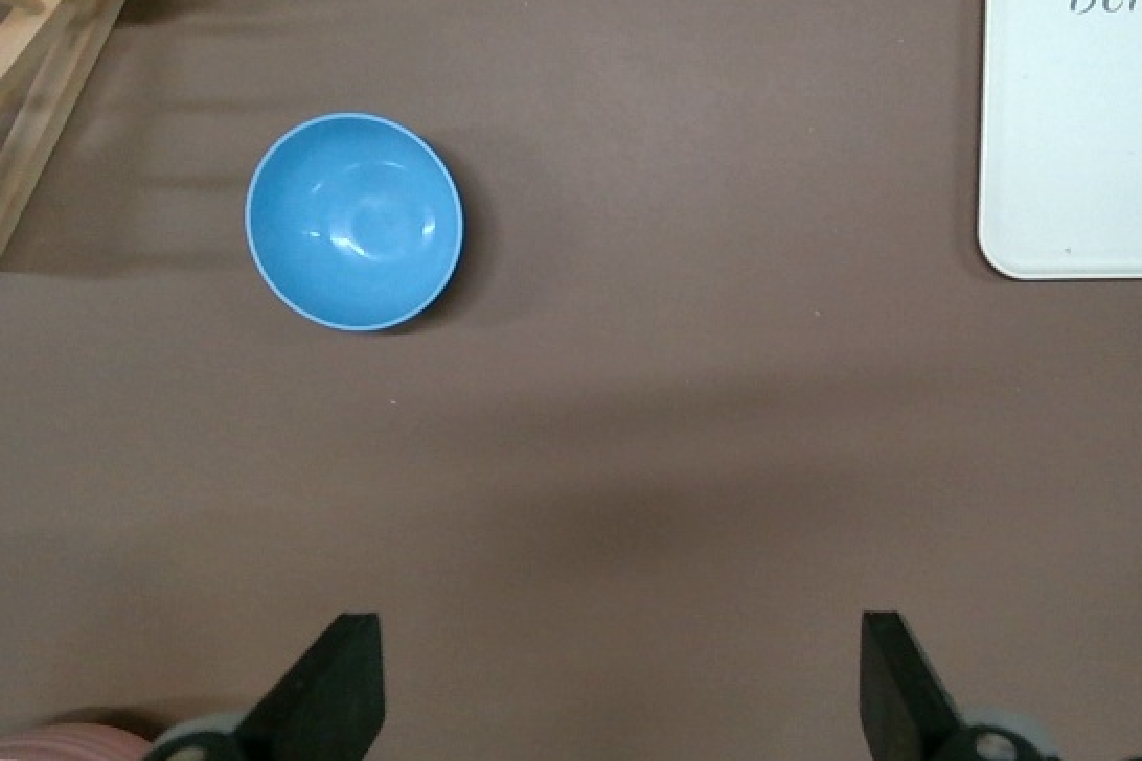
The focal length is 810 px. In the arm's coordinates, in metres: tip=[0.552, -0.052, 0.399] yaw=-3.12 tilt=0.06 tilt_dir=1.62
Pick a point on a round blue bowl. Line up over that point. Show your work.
Round blue bowl: at (356, 218)
Going straight down, the gripper lands at: (659, 325)
Offset right in the picture ≈ -0.199 m
Offset up in the picture ≈ 0.078 m
Picture right, in the arm's axes = (cos(yaw), sin(yaw)) = (cos(-3.12), sin(-3.12)) = (-1.000, -0.022)
Picture up, in the arm's axes = (-sin(yaw), cos(yaw)) = (0.022, -1.000)
Move = offset right * picture right + offset up * picture up = -0.199 * (-1.000, -0.022) + 0.078 * (0.022, -1.000) = (0.201, -0.074) m
Target = tip + move = (0.552, -0.052) + (0.201, -0.074) = (0.753, -0.126) m
Distance to move = sqrt(0.201^2 + (-0.074)^2) = 0.214 m
Lined up to begin with (within 0.02 m)? 0.214 >= 0.02, so no
